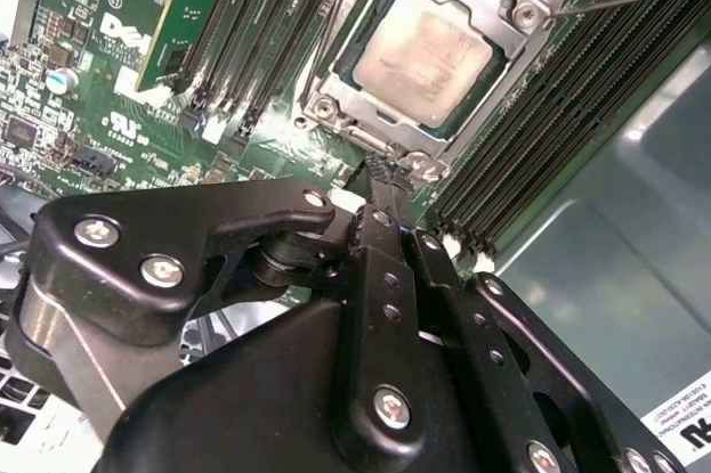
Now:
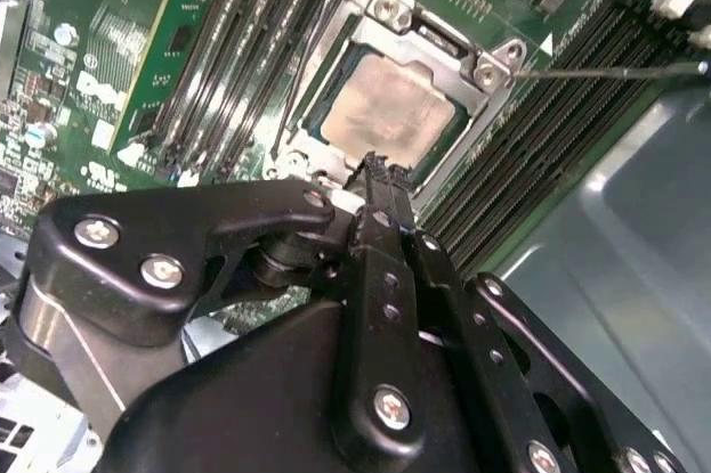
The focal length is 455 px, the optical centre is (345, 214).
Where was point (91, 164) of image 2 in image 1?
[113, 114]
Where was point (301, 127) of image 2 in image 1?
[333, 71]
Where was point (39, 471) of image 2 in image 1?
[58, 432]
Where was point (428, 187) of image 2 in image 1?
[461, 137]
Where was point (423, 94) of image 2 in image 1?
[460, 34]
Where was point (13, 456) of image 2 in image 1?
[31, 417]
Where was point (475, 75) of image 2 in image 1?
[514, 15]
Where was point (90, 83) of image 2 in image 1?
[114, 26]
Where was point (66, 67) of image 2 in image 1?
[90, 8]
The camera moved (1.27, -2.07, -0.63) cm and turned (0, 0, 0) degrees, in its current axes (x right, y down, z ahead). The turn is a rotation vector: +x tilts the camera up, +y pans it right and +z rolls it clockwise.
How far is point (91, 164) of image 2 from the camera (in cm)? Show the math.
In image 1: (113, 114)
Lens distortion: small
Without the rotation = (113, 114) rotated by (0, 0, 0) degrees = (113, 114)
Parallax in y = 114 - 164 = -50 px
Pixels from centre = 114 - 214 = -100 px
Depth = (focal length × move down - pixels from centre × move ahead) / parallax = (455 × (-2.07) - (-100) × (-0.63)) / (-50) = (-941.85 - 63) / (-50) = -1004.85 / (-50) = 20.1 cm
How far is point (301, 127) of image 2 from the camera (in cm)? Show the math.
In image 1: (333, 71)
Lens distortion: small
Without the rotation = (333, 71) rotated by (0, 0, 0) degrees = (333, 71)
Parallax in y = 71 - 127 = -56 px
Pixels from centre = 71 - 214 = -143 px
Depth = (focal length × move down - pixels from centre × move ahead) / parallax = (455 × (-2.07) - (-143) × (-0.63)) / (-56) = (-941.85 - 90.09) / (-56) = -1031.94 / (-56) = 18.4 cm
